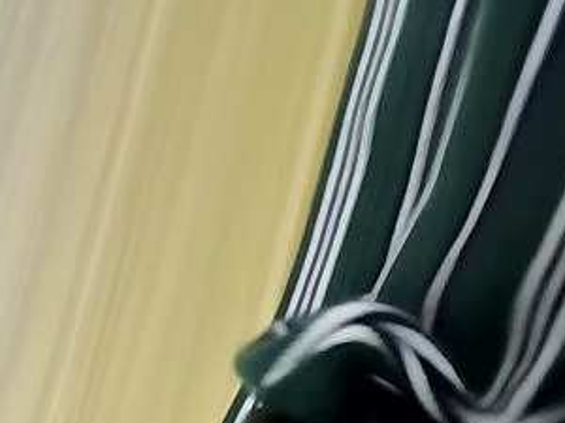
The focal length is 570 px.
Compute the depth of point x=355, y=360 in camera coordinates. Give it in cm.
7.2 cm.
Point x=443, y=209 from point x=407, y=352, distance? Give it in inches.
2.0 in.
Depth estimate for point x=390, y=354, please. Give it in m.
0.072 m.
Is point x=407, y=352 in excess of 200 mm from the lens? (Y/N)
N.
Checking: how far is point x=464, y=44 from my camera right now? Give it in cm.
12.8 cm.
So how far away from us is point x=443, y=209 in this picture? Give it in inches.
4.6 in.
